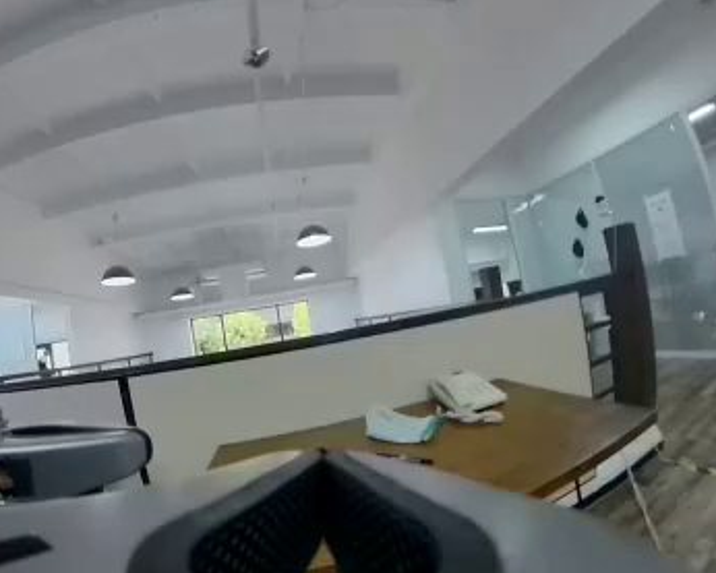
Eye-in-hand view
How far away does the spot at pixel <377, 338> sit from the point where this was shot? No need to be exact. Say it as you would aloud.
one hundred two centimetres

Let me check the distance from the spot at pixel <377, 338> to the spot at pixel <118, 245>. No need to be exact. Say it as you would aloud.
five hundred fifty-one centimetres

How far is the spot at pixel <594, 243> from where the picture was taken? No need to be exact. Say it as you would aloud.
three hundred fifty-two centimetres

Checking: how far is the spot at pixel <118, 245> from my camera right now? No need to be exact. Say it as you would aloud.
four hundred fifty-one centimetres

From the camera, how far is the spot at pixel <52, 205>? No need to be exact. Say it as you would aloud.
three hundred thirty-eight centimetres

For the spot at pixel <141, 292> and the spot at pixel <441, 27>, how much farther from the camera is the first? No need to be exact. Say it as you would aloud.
one hundred ninety-nine centimetres

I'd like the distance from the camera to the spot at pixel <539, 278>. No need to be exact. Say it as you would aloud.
four hundred thirty-six centimetres

